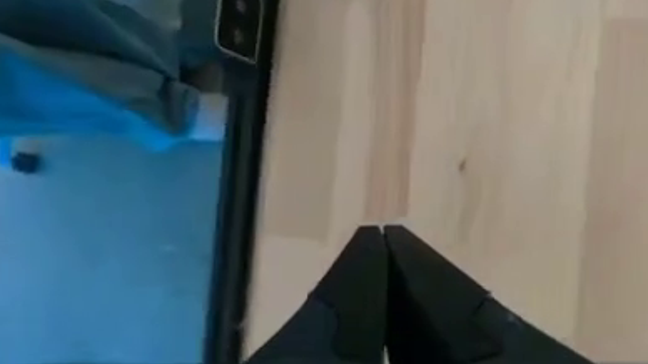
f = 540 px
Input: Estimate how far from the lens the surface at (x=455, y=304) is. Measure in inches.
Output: 2.8 inches
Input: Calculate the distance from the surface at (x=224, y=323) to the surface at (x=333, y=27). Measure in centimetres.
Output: 20.3 centimetres
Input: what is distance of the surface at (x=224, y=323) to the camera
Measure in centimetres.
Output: 35.7 centimetres
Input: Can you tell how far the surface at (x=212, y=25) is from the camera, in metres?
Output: 0.300 metres
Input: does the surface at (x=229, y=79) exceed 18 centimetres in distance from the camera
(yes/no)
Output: yes
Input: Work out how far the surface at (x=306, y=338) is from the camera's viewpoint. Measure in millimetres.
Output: 63 millimetres
